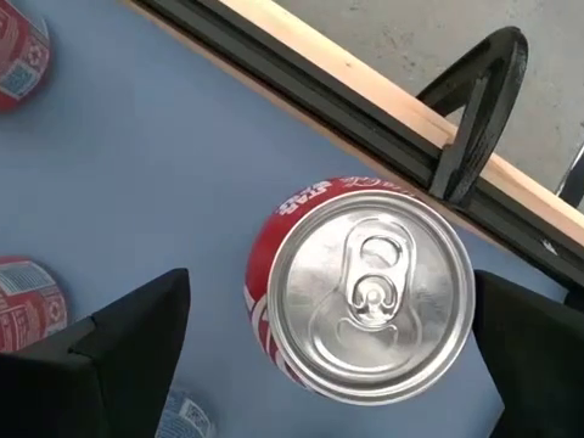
camera to the point at [369, 211] distance pls
Reply in plain English. Close to 0.082 metres.
Estimate the distance that separates the point at [504, 209] and the point at [245, 376]. Reply in plain English. Roughly 0.148 metres in a straight line.
Checking: how far is the point at [392, 226] from my camera right now? Reply in plain English. The point at [392, 226] sits about 0.082 metres away.
How far into the scene is the point at [450, 394], counting from the camera? Reply in plain English. The camera is 0.196 metres from the point at [450, 394].
